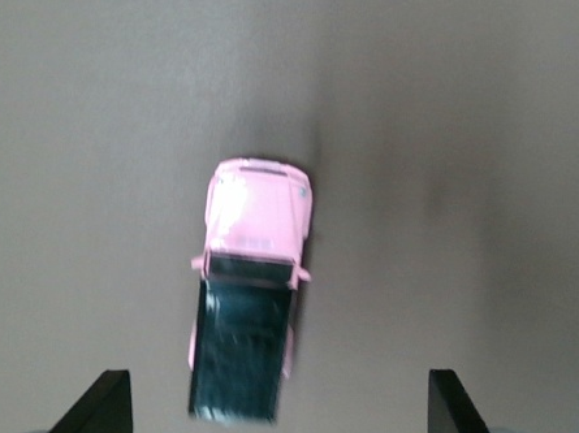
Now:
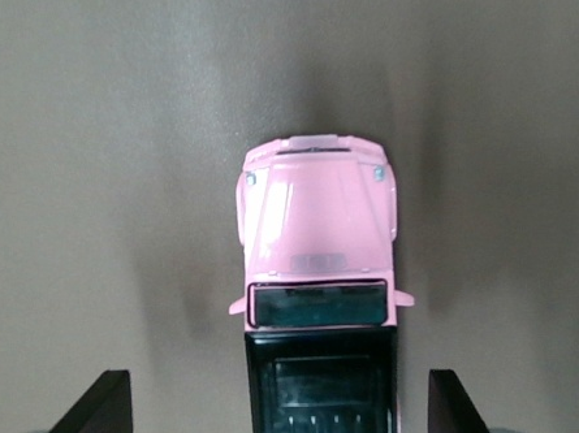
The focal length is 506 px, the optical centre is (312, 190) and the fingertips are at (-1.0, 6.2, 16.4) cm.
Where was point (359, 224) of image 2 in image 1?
[284, 223]
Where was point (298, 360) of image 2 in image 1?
[232, 300]
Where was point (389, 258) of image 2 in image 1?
[299, 247]
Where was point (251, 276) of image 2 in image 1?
[209, 245]
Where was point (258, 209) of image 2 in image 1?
[221, 203]
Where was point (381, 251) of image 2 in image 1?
[295, 242]
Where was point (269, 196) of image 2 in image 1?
[231, 196]
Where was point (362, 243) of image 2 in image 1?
[283, 236]
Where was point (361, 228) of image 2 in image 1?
[284, 226]
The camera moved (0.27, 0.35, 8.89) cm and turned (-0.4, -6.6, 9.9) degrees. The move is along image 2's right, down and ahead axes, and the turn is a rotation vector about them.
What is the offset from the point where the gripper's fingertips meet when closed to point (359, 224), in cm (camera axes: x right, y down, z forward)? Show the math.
Match in image 1: (284, 223)
Lens distortion: small, but there's too little parallax to triangulate reliably
Estimated depth ≈ 14.8 cm
Right of the camera = (x - centre x) * depth / focal length = (359 - 312) * 14.8 / 506 = 1.4 cm
Down from the camera = (y - centre y) * depth / focal length = (224 - 190) * 14.8 / 506 = 1.0 cm
Offset = (right, down, depth) - fingertips = (1.4, 1.0, 14.8) - (-1.0, 6.2, 16.4) = (2.4, -5.2, -1.6) cm
Would the fingertips close on that exact spot? no
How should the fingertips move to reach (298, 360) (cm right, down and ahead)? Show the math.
Match in image 1: (232, 300)
Lens distortion: small
Corrected for the turn = (232, 300) rotated by (0.4, 6.6, -9.9) degrees = (310, 302)
Parallax in y = 302 - 360 = -58 px
Pixels from centre = 302 - 190 = 112 px
Depth = (focal length * move down - pixels from centre * move ahead) / parallax = (506 * 0.35 - 112 * 8.89) / (-58) = (177.1 - 995.68) / (-58) = -818.58 / (-58) = 14.1 cm
Right of the camera = (x - centre x) * depth / focal length = (298 - 312) * 14.1 / 506 = -0.4 cm
Down from the camera = (y - centre y) * depth / focal length = (360 - 190) * 14.1 / 506 = 4.7 cm
Offset = (right, down, depth) - fingertips = (-0.4, 4.7, 14.1) - (-1.0, 6.2, 16.4) = (0.6, -1.5, -2.3) cm
Would the fingertips close on that exact spot? maybe
